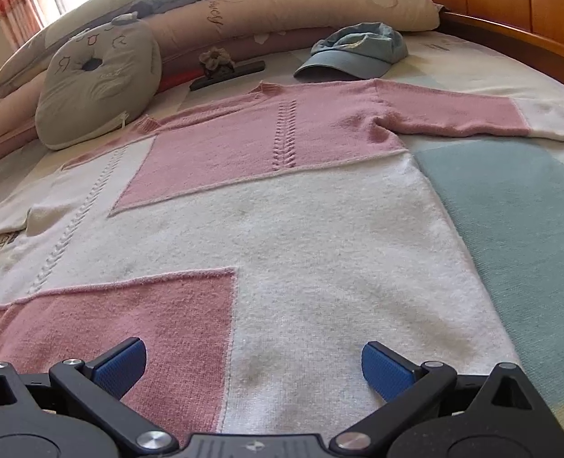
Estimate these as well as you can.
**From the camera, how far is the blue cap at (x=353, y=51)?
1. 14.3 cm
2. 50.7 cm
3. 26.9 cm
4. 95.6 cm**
2

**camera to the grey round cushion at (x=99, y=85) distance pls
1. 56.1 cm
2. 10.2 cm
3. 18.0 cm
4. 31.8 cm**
1

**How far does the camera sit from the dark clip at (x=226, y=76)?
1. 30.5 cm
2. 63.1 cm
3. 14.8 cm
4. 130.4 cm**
2

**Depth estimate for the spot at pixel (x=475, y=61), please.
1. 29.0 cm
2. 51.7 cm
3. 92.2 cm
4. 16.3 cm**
2

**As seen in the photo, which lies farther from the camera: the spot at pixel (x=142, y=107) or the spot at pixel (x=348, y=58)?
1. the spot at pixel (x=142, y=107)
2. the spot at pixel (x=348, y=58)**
1

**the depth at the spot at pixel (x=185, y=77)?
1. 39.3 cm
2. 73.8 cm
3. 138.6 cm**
2

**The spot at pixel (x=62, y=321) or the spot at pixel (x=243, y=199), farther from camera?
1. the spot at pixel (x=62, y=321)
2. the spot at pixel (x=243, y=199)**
2

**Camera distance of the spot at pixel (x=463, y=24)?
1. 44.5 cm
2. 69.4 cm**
2

